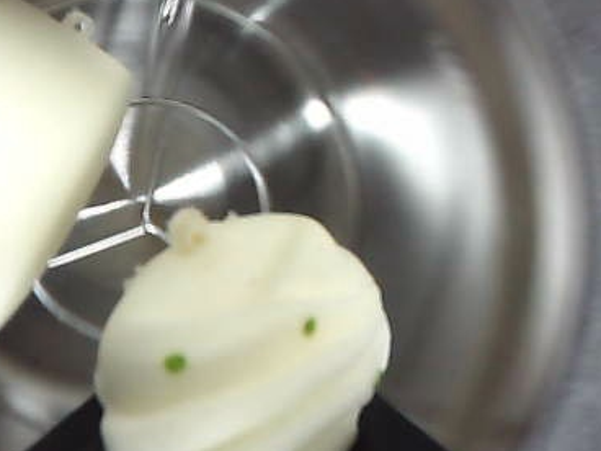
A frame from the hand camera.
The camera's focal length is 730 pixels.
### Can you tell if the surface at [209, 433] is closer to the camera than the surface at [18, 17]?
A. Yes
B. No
A. Yes

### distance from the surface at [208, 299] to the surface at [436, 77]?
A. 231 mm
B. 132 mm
B. 132 mm

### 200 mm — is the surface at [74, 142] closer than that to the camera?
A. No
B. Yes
B. Yes

